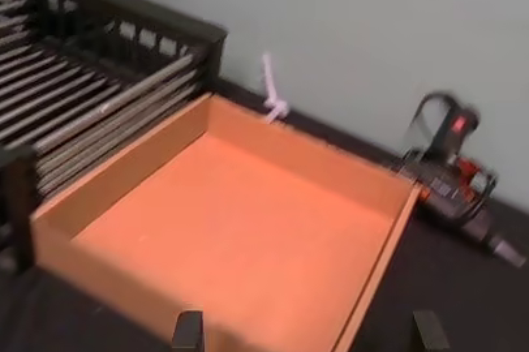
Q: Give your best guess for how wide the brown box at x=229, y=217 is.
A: 19.9 cm
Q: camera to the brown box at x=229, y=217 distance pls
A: 39.1 cm
